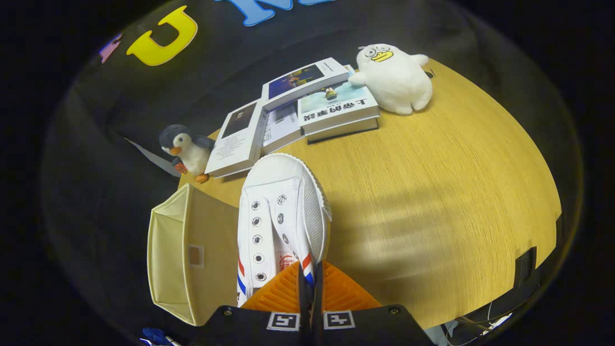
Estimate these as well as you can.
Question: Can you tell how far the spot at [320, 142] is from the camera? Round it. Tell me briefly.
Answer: Approximately 43 cm.

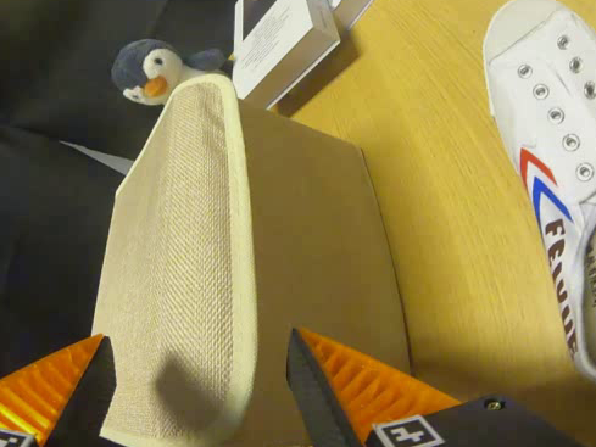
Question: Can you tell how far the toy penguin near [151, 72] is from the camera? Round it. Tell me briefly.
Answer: Approximately 48 cm.

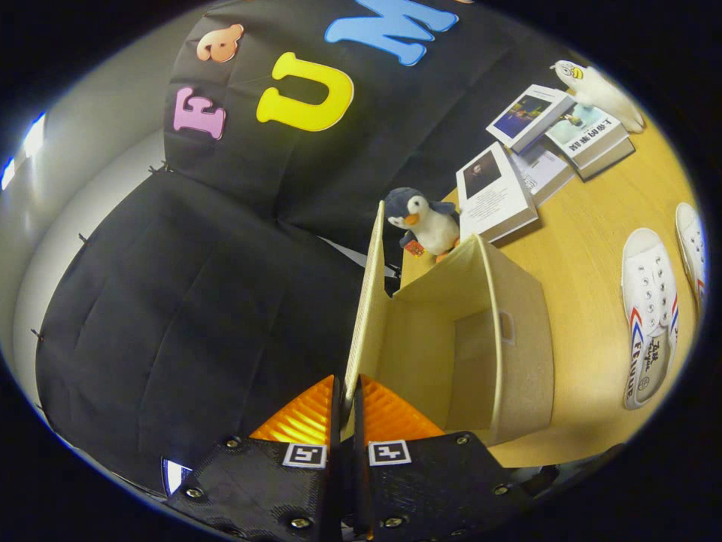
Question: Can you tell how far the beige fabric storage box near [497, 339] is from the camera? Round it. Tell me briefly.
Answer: Approximately 18 cm.

